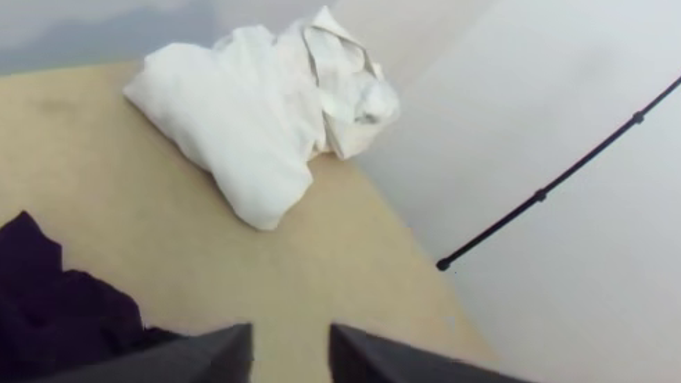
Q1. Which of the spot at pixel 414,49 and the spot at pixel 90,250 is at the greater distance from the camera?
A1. the spot at pixel 414,49

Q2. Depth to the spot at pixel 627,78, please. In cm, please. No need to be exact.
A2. 141 cm

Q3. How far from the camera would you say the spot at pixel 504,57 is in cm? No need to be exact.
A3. 160 cm

